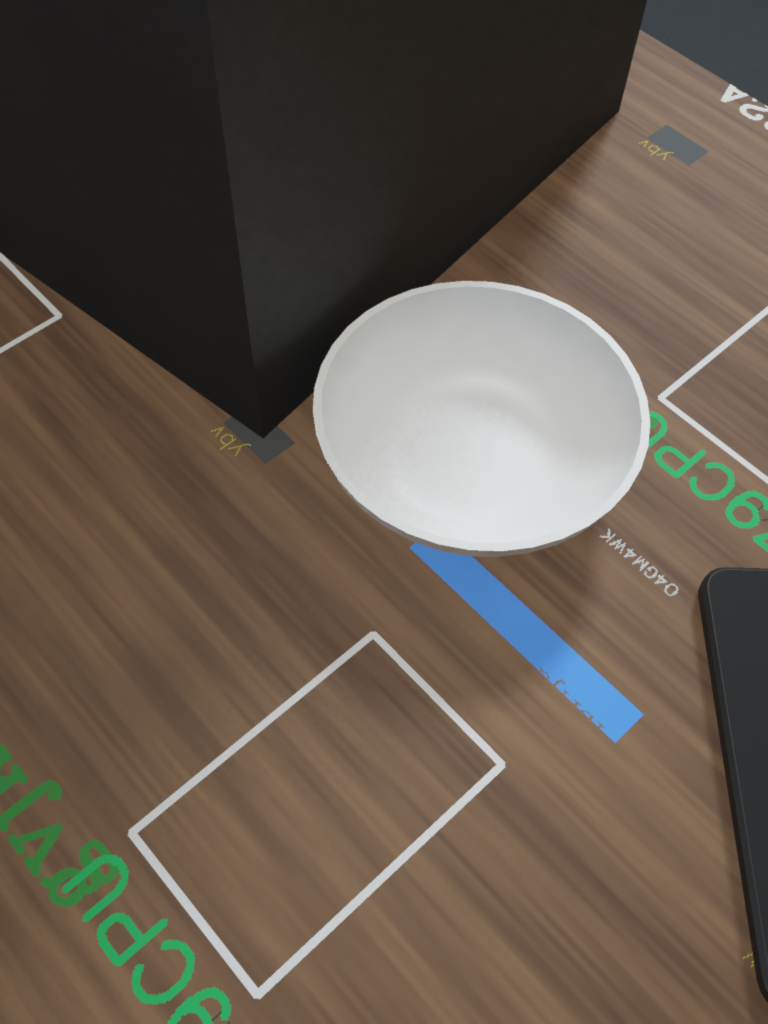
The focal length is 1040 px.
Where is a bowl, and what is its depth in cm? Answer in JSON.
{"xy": [481, 418], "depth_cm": 40.9}
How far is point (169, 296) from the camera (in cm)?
37.5
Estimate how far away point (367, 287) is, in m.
0.405
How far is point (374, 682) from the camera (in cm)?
35.4
